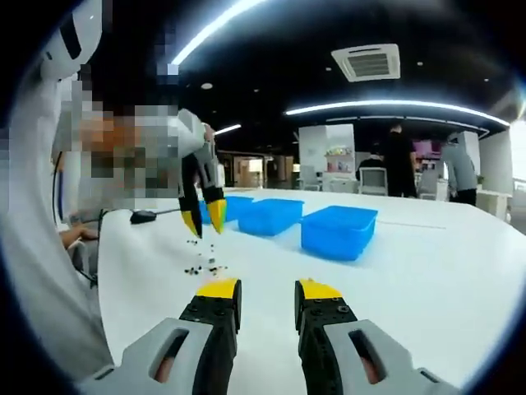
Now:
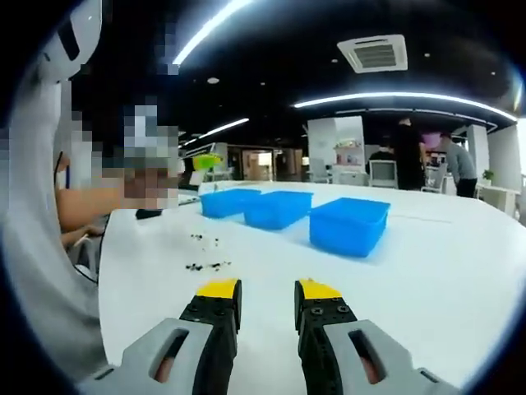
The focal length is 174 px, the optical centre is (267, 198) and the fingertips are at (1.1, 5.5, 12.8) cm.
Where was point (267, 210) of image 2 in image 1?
[260, 217]
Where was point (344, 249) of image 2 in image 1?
[335, 255]
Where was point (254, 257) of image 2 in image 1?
[249, 262]
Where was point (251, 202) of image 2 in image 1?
[244, 210]
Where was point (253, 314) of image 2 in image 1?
[252, 317]
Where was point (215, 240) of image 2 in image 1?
[210, 245]
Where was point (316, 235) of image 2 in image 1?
[307, 242]
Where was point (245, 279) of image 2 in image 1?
[244, 279]
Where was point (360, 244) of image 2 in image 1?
[350, 250]
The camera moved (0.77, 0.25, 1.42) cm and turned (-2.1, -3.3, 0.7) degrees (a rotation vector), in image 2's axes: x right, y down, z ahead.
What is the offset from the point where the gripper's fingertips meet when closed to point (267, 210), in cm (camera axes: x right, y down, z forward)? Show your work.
Same point in image 1: (260, 217)
Lens distortion: small
Corrected for the turn = (260, 217) rotated by (2.1, 3.3, -0.7) degrees = (270, 211)
Disparity in x = 270 − 267 = 3 px, too small to triangulate
Estimated depth ≈ 36.2 cm
Right of the camera = (x − centre x) × depth / focal length = (267 − 267) × 36.2 / 174 = 0.0 cm
Down from the camera = (y − centre y) × depth / focal length = (210 − 198) × 36.2 / 174 = 2.5 cm
Offset = (right, down, depth) − fingertips = (0.0, 2.5, 36.2) − (1.1, 5.5, 12.8) = (-1.1, -3.0, 23.4) cm
Between the fingers? no
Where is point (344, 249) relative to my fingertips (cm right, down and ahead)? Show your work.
Same point in image 1: (335, 255)
Lens distortion: small
Corrected for the turn = (335, 255) rotated by (2.1, 3.3, -0.7) degrees = (347, 248)
Disparity in x = 347 − 344 = 3 px, too small to triangulate
Estimated depth ≈ 23.6 cm
Right of the camera ≈ 11.7 cm
Down from the camera ≈ 7.7 cm
Offset = (right, down, depth) − fingertips = (11.7, 7.7, 23.6) − (1.1, 5.5, 12.8) = (10.6, 2.2, 10.8) cm
Between the fingers? no
